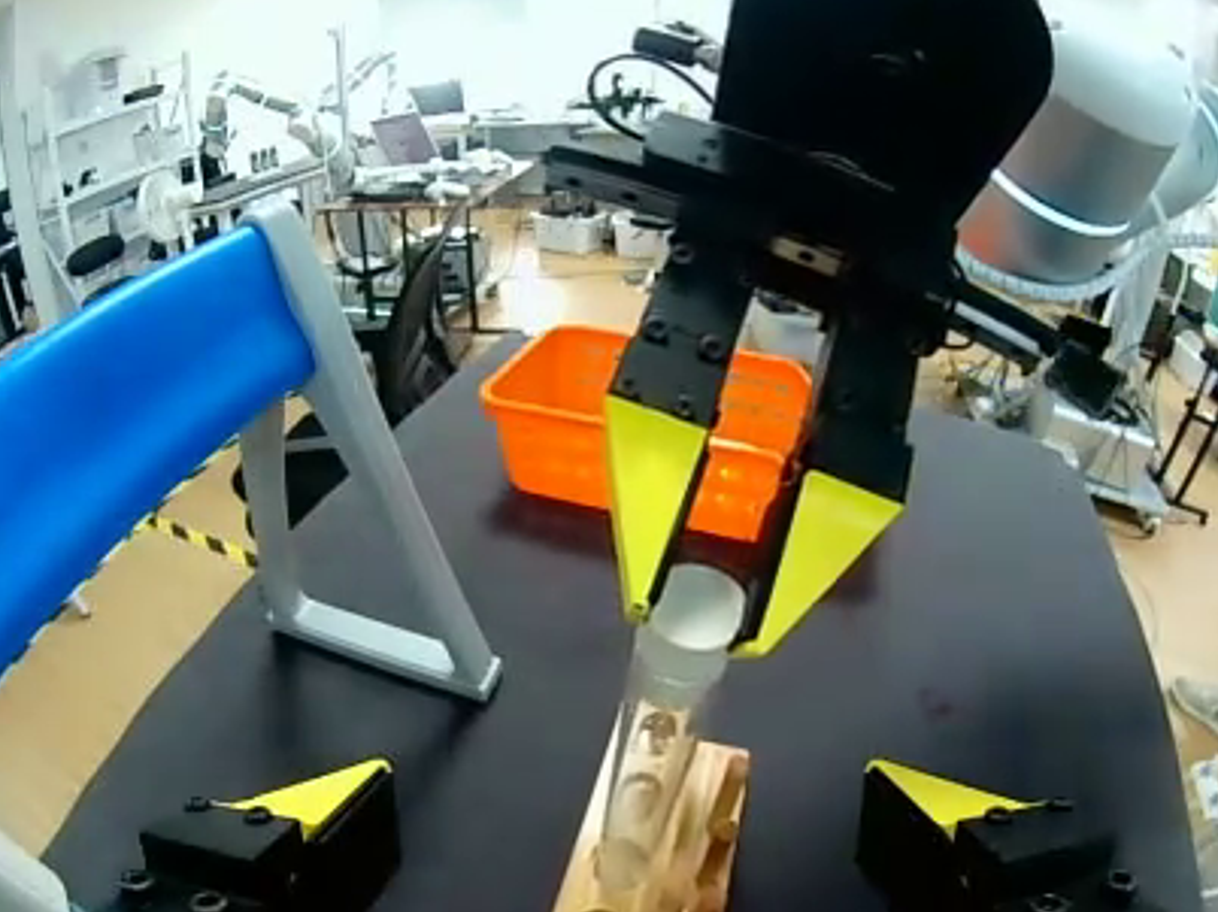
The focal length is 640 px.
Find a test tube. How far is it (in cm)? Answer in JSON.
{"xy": [686, 640], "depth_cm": 11.7}
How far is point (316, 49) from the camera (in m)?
4.023
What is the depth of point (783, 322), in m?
2.358
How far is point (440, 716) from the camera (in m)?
0.350
